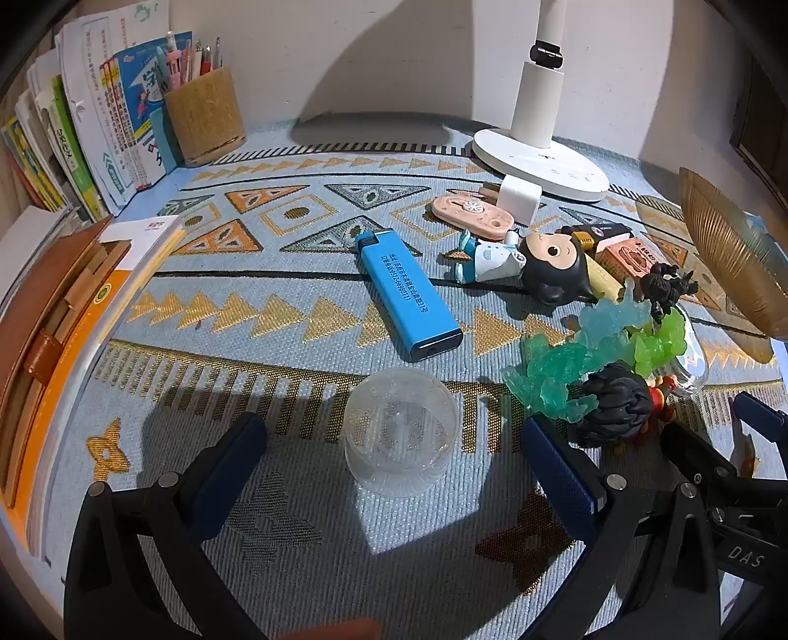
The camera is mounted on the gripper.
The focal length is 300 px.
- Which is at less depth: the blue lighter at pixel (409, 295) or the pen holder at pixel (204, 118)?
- The blue lighter
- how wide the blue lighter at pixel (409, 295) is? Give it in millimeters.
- 25 millimeters
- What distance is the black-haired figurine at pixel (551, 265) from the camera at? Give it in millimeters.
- 125 millimeters
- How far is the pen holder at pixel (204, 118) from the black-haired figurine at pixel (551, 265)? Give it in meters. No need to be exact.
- 0.40 meters
